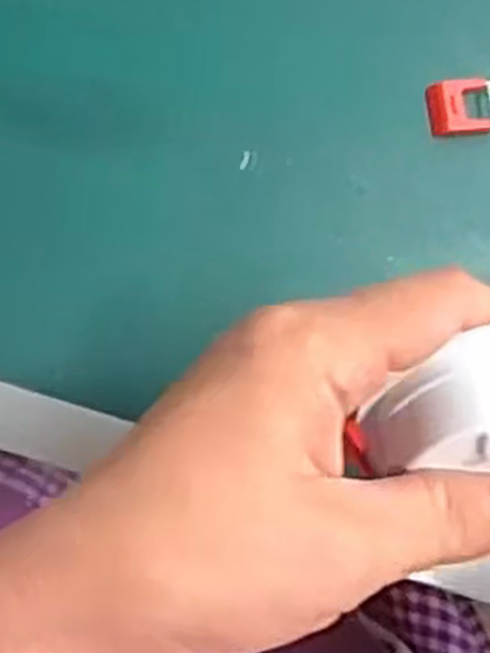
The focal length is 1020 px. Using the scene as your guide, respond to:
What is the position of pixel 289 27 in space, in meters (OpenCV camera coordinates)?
(0.015, -0.102, 0.343)

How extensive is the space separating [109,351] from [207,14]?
12.0 centimetres

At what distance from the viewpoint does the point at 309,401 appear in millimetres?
225

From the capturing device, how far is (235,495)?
21.7 cm

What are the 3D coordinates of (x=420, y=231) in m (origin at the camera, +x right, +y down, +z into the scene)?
(0.058, -0.032, 0.341)

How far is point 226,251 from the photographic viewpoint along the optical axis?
333 mm

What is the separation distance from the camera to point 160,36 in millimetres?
342

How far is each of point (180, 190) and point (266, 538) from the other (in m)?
0.150

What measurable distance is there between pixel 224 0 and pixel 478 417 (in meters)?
0.181

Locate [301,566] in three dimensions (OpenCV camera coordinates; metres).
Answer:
(0.011, 0.049, 0.220)

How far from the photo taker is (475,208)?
1.131ft

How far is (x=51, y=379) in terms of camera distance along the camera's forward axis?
326mm

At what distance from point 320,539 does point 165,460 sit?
1.41 inches

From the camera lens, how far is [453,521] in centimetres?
23.5

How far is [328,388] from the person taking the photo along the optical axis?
0.228 metres

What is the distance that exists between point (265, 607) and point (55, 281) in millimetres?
148

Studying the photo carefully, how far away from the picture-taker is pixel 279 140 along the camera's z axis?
0.339 m
